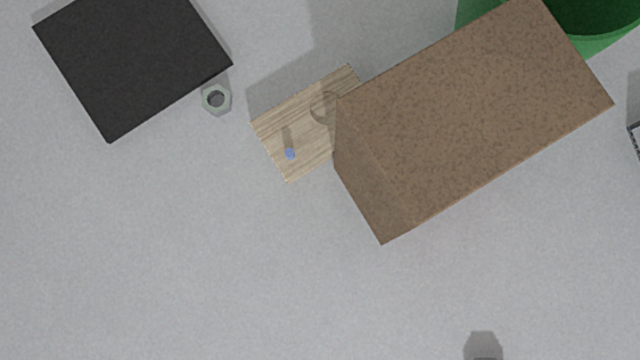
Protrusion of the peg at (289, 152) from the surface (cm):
0.8
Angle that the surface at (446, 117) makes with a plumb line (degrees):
90
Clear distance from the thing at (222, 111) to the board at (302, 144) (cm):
1.6
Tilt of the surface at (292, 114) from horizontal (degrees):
0
